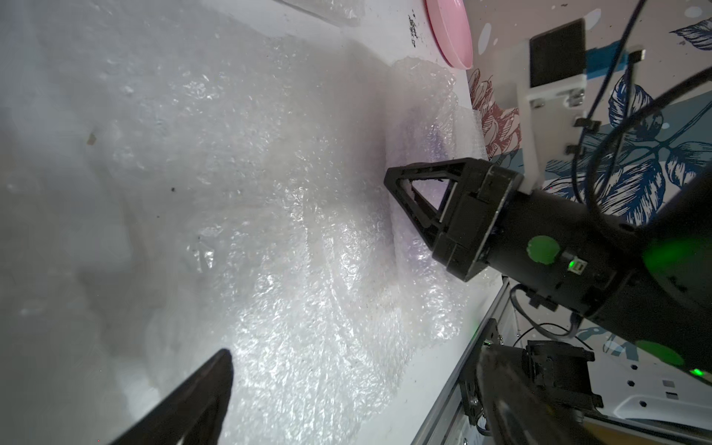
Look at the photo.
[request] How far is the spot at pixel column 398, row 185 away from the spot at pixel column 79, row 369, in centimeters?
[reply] Roughly 20.5 cm.
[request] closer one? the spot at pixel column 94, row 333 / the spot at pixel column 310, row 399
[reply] The spot at pixel column 94, row 333.
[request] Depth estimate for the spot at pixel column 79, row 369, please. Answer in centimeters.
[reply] Roughly 10.0 cm.
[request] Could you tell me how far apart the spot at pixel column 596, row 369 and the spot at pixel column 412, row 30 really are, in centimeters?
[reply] Roughly 52.3 cm.
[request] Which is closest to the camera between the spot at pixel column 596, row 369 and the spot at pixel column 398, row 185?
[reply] The spot at pixel column 398, row 185.
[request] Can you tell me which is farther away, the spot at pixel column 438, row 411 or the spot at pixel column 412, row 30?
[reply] The spot at pixel column 412, row 30.
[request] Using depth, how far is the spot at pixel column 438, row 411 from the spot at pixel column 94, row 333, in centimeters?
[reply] Roughly 34.6 cm.
